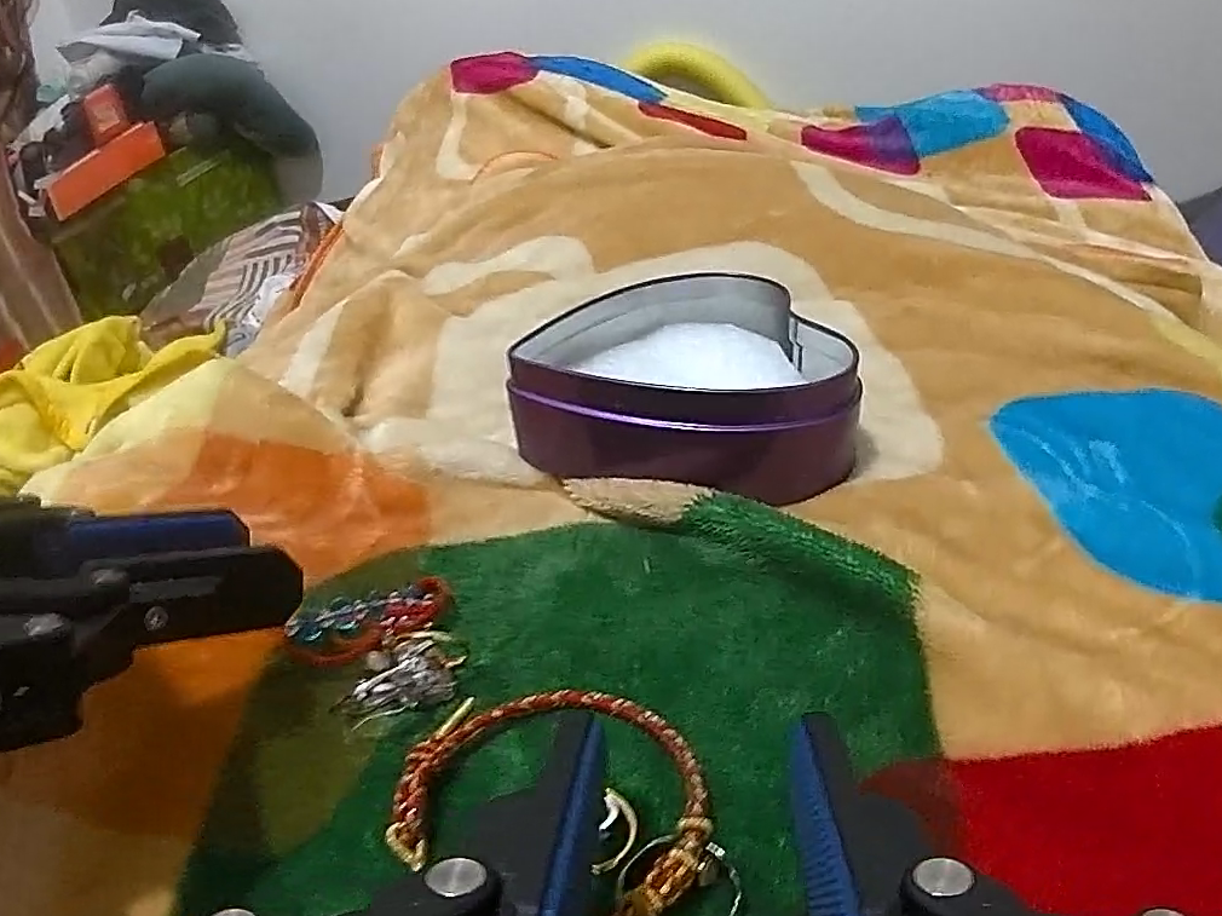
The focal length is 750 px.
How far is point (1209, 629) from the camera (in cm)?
14.3
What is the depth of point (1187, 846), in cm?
10.6
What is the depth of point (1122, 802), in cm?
11.6
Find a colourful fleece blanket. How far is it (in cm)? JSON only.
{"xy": [1104, 606], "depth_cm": 15.3}
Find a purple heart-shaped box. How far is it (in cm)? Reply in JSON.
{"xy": [780, 443], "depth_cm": 18.9}
